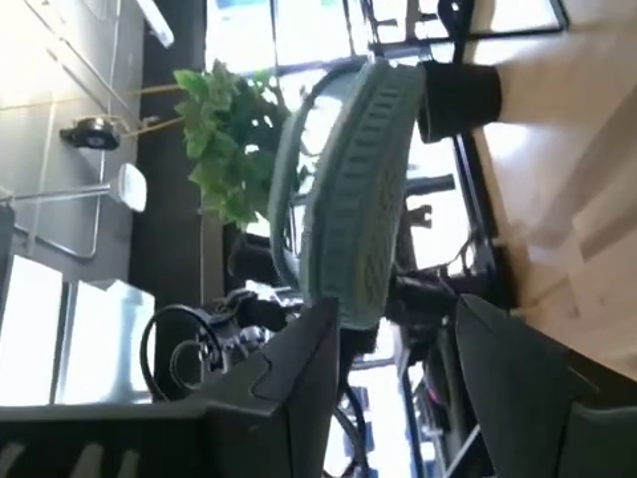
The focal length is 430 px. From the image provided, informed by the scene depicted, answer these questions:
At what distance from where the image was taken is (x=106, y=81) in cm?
385.5

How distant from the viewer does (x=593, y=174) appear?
35.3 centimetres

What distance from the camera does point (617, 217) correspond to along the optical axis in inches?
12.81

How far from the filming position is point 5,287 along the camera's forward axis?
208.6 cm

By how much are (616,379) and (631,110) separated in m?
0.317

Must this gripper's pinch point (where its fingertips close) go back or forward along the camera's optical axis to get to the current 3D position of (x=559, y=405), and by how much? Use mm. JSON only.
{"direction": "back", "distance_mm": 50}

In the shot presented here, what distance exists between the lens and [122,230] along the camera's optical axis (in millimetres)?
3826

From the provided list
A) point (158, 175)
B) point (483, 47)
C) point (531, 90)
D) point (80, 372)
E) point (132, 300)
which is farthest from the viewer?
point (158, 175)

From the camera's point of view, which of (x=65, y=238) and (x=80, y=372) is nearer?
(x=80, y=372)

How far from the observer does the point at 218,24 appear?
4.568m

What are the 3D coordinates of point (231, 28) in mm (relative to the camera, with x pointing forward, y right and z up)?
(4541, -884, 2173)

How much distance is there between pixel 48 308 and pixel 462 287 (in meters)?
2.323

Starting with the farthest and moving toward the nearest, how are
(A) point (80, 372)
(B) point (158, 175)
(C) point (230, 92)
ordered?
(B) point (158, 175) > (A) point (80, 372) > (C) point (230, 92)

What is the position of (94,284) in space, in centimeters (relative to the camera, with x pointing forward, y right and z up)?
(276.0, -135.2, -27.9)

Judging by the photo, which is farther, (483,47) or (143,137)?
(143,137)

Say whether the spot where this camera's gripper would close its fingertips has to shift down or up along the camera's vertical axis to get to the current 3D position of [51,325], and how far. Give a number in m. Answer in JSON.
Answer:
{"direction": "down", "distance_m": 0.420}

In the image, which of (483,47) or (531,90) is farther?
(483,47)

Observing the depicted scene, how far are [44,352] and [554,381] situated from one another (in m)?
2.609

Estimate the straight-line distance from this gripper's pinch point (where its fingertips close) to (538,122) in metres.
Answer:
0.430

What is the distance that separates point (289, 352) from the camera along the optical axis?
0.243ft

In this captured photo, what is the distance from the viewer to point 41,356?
220.9 cm

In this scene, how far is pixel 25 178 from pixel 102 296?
0.890 m

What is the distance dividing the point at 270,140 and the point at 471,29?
0.367 m

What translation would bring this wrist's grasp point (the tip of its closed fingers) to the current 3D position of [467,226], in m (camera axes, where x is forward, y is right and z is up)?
(0.602, 0.232, 0.040)

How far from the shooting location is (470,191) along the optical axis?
0.701 meters

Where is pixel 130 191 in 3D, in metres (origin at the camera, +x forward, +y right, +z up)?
(2.494, -1.031, 0.261)

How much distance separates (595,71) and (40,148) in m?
3.425
